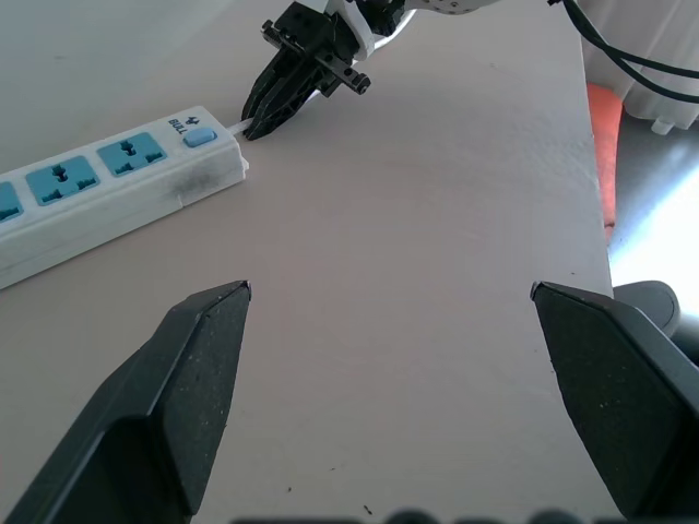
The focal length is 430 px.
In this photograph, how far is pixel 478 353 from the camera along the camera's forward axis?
236 mm

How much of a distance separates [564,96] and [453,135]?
0.449 feet

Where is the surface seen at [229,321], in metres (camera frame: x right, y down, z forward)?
(-0.025, 0.012, 0.090)

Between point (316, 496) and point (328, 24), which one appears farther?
point (328, 24)

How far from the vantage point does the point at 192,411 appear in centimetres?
6.8

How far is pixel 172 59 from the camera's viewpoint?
425 millimetres

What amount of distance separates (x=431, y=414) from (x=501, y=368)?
4.8 cm

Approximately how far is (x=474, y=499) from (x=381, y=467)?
0.043m

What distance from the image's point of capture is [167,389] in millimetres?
61

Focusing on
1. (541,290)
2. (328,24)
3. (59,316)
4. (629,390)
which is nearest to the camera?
(629,390)

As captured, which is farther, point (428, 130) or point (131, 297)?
point (428, 130)

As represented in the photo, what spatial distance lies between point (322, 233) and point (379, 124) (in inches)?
5.26

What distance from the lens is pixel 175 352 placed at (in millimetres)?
67

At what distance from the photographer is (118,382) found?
0.063 meters

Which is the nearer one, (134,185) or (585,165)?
(134,185)

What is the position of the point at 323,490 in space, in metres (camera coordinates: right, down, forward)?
(-0.012, 0.102, 0.192)

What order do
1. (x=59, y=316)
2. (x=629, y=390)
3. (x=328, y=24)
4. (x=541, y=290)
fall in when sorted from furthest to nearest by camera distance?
(x=328, y=24), (x=59, y=316), (x=541, y=290), (x=629, y=390)

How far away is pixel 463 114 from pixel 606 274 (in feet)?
0.623

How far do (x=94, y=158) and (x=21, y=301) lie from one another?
3.85 inches

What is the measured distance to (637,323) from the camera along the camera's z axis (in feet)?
0.240

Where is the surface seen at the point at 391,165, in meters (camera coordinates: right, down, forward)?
(0.032, -0.077, 0.335)

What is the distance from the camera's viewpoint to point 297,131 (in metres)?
0.357

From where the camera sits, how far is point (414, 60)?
439 mm
